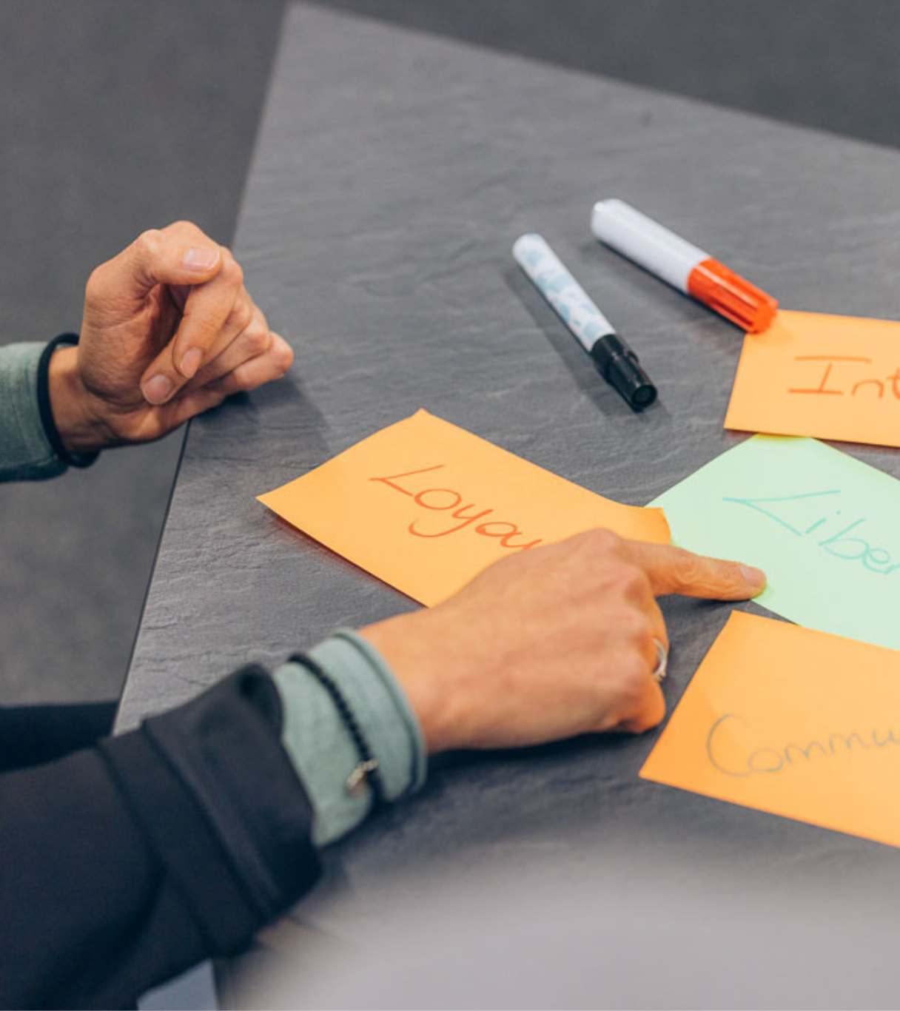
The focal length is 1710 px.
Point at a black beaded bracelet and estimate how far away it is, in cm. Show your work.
Position in the image: (353, 728)
Endpoints: (300, 653), (381, 803)
Size in pixels = √((381 − 300)² + (803 − 653)²) = 170 px
Real size ≈ 7.1 cm
Distance = focal length × real size / size in pixels = 1710 × 7.1 / 170 = 71.4 cm
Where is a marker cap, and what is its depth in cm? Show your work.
Position in the image: (731, 295)
Endpoints: (692, 270), (770, 320)
Size in pixels = √((770 − 692)² + (320 − 270)²) = 93 px
Real size ≈ 5.2 cm
Distance = focal length × real size / size in pixels = 1710 × 5.2 / 93 = 95.6 cm
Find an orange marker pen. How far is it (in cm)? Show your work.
Position in the image: (682, 264)
Endpoints: (595, 209), (770, 320)
Size in pixels = √((770 − 595)² + (320 − 209)²) = 207 px
Real size ≈ 11.9 cm
Distance = focal length × real size / size in pixels = 1710 × 11.9 / 207 = 98.3 cm
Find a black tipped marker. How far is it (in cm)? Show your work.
Position in the image: (585, 322)
Endpoints: (519, 237), (648, 406)
Size in pixels = √((648 − 519)² + (406 − 237)²) = 213 px
Real size ≈ 11.8 cm
Distance = focal length × real size / size in pixels = 1710 × 11.8 / 213 = 94.7 cm
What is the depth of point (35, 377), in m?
0.953
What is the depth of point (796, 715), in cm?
74.2
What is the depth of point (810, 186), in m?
1.070
